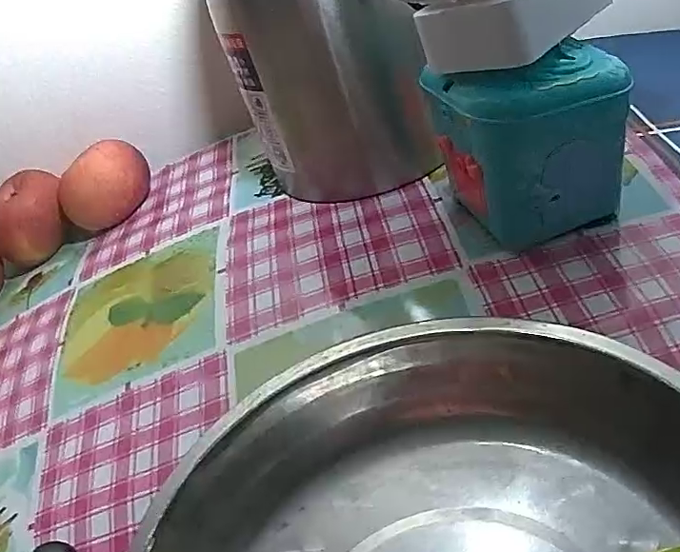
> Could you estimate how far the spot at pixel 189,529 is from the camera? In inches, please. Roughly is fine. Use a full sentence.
The z-distance from the camera to the spot at pixel 189,529 is 8 inches.
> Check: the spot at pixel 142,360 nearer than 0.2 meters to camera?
nope
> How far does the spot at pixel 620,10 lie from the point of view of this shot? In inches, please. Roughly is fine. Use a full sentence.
The z-distance from the camera to the spot at pixel 620,10 is 18 inches.
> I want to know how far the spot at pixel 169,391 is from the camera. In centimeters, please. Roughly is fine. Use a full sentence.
Measured from the camera, the spot at pixel 169,391 is 29 centimeters away.
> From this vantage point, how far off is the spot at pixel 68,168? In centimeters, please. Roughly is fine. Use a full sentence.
The camera is separated from the spot at pixel 68,168 by 43 centimeters.
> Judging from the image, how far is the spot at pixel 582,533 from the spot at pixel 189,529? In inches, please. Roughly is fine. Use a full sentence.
From the spot at pixel 582,533 to the spot at pixel 189,529 it is 6 inches.
